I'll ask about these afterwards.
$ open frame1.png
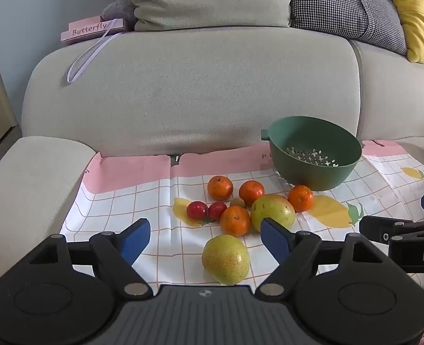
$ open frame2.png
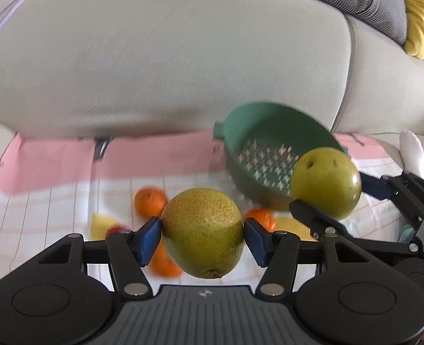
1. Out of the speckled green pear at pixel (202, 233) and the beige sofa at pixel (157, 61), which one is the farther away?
beige sofa
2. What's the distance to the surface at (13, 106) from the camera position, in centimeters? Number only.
31.0
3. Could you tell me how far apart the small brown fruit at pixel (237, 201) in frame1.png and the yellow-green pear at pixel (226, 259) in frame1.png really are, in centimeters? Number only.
12.6
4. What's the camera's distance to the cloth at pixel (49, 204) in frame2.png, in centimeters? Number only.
28.4
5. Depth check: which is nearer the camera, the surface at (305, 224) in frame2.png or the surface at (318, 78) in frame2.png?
surface at (305, 224) in frame2.png
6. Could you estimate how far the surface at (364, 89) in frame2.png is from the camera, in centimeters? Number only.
48.7
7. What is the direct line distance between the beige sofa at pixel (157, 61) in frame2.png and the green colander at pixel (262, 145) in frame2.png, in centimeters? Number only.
23.9
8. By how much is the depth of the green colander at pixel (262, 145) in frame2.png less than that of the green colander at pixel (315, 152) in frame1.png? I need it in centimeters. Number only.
9.5
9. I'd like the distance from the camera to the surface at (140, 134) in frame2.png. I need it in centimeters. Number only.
41.8
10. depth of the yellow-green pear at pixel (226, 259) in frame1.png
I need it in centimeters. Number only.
27.6
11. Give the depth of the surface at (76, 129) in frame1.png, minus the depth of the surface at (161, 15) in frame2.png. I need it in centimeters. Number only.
20.2
